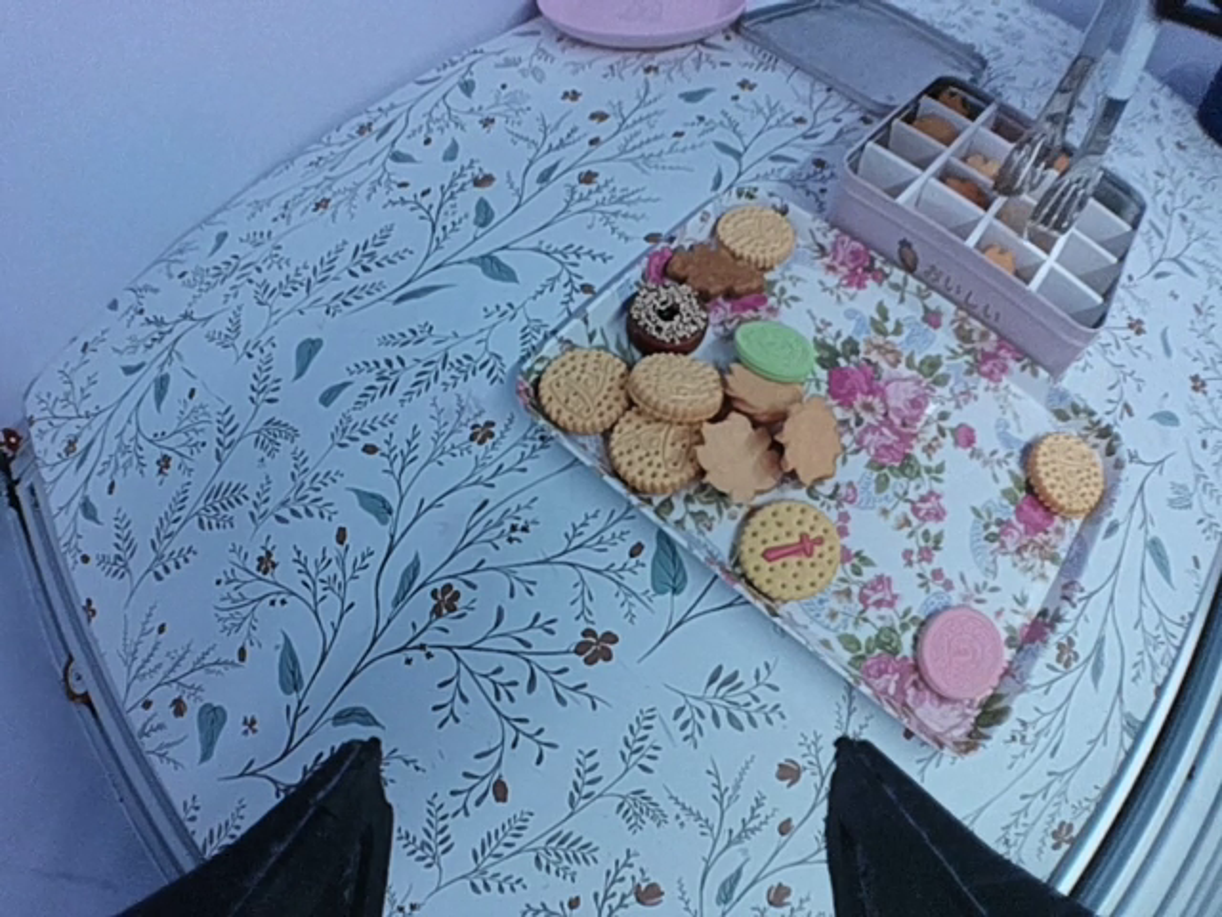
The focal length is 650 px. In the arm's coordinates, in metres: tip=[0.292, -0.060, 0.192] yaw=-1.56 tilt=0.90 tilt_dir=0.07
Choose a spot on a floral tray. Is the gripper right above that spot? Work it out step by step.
Floral tray: pixel (940, 405)
Spot straight below the gripper: (637, 755)
Error right in the image ≈ 0.169 m
Error up in the image ≈ 0.168 m
Image right, in the arm's axes = (cos(yaw), sin(yaw)) = (cos(-1.56), sin(-1.56)) = (0.011, -1.000)
Image up, in the arm's axes = (-sin(yaw), cos(yaw)) = (1.000, 0.011)
Move = error right × image right + error up × image up = 0.169 × (0.011, -1.000) + 0.168 × (1.000, 0.011) = (0.170, -0.167) m
Goal = tip + move = (0.292, -0.060) + (0.170, -0.167) = (0.462, -0.227) m
Length of the move = √(0.170² + (-0.167)²) = 0.238 m
Lined up (within 0.02 m)? 0.238 ≥ 0.02, so no
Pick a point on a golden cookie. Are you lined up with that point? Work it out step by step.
Golden cookie: pixel (787, 543)
Spot straight below the gripper: (637, 755)
Error right in the image ≈ 0.071 m
Error up in the image ≈ 0.093 m
Image right, in the arm's axes = (cos(yaw), sin(yaw)) = (cos(-1.56), sin(-1.56)) = (0.011, -1.000)
Image up, in the arm's axes = (-sin(yaw), cos(yaw)) = (1.000, 0.011)
Move = error right × image right + error up × image up = 0.071 × (0.011, -1.000) + 0.093 × (1.000, 0.011) = (0.094, -0.070) m
Goal = tip + move = (0.292, -0.060) + (0.094, -0.070) = (0.386, -0.130) m
Length of the move = √(0.094² + (-0.070)²) = 0.117 m
Lined up (within 0.02 m)? 0.117 ≥ 0.02, so no
